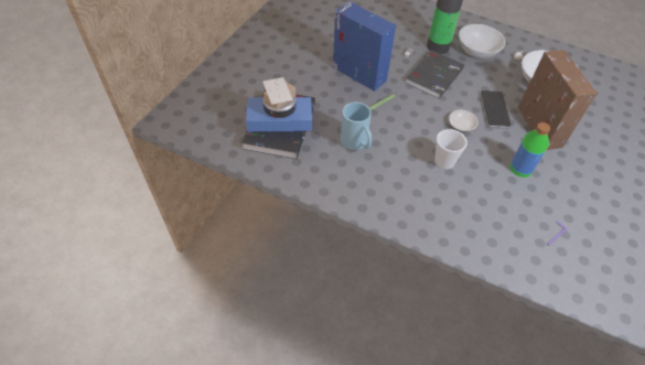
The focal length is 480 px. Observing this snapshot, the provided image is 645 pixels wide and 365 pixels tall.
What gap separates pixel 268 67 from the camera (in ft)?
4.82

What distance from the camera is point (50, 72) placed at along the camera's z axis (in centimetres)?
240.5

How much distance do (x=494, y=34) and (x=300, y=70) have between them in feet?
2.15

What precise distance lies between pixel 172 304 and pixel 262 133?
2.584 ft

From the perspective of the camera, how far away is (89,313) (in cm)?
168.7

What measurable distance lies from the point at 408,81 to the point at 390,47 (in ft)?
0.45

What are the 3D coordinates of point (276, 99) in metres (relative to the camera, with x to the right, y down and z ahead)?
(-0.113, -0.206, 1.202)

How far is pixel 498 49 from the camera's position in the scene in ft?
4.98

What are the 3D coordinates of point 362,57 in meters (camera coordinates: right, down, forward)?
(0.115, -0.357, 1.364)

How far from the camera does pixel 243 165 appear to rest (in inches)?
48.80

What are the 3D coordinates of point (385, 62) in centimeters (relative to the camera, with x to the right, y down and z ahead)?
(18.2, -34.6, 136.6)

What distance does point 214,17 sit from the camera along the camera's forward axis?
4.734 feet

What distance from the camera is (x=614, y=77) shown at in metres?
1.49

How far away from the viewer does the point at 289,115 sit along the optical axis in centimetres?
125.0

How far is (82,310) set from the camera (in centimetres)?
169.4

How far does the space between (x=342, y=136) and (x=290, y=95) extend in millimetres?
173

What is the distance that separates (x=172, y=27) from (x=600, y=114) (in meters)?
1.25

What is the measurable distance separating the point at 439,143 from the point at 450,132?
0.197 ft
